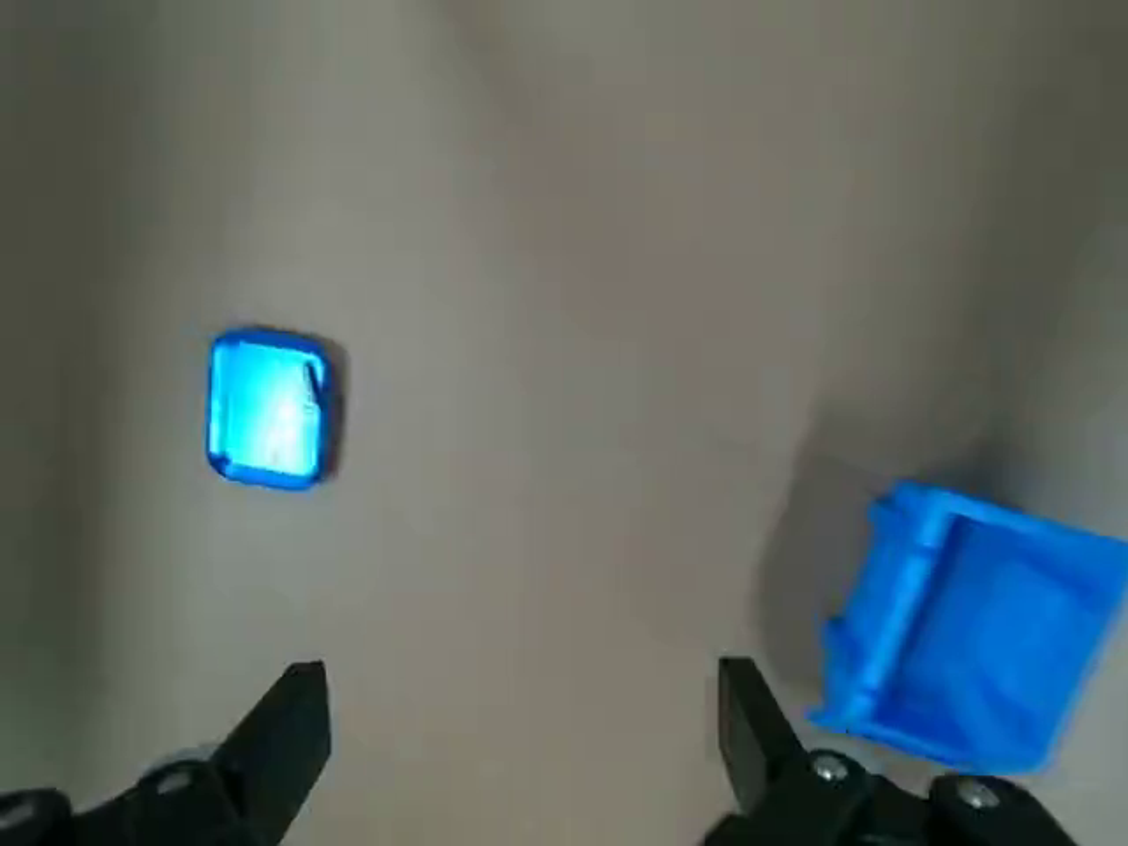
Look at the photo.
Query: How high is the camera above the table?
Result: 45 cm
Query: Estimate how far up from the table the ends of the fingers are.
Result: 31 cm
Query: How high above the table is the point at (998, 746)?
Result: 4 cm
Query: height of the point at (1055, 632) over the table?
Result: 5 cm
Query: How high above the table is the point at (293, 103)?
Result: 0 cm
